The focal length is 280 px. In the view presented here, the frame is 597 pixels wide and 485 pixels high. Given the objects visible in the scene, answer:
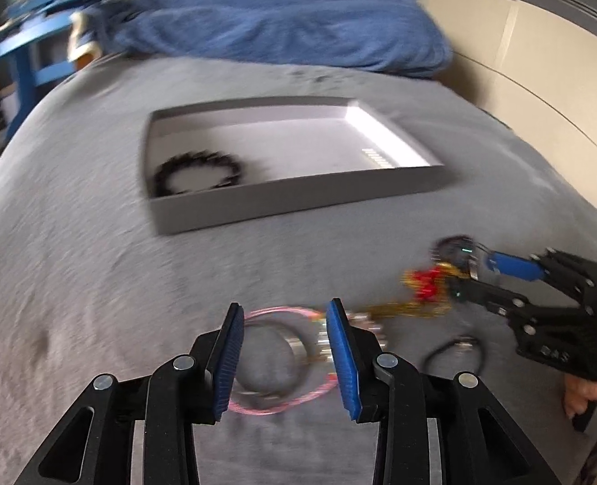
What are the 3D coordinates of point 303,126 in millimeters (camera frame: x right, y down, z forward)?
(8, -159, 357)

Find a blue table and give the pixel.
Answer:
(23, 79)

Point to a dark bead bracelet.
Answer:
(196,171)

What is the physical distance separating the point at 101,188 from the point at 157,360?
189mm

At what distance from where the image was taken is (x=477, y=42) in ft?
3.459

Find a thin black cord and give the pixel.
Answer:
[455,348]

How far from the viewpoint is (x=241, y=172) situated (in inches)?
10.25

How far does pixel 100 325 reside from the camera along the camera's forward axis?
139 mm

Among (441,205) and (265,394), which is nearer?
(265,394)

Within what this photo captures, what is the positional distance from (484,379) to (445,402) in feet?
0.434

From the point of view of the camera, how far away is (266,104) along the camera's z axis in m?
0.336

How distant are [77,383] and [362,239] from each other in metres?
0.234

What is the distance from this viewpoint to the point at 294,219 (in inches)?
9.03

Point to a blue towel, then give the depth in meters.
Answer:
(287, 34), 0.721 meters

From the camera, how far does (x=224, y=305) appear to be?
168mm

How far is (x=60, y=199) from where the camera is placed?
0.200 meters

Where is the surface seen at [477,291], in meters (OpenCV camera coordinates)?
(0.131, 0.035, 0.169)

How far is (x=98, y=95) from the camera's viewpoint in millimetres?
393

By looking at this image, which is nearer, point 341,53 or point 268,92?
point 268,92

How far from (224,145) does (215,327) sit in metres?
0.219

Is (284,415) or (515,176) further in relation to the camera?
(515,176)

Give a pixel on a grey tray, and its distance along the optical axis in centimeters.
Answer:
[287,207], 22.6 centimeters
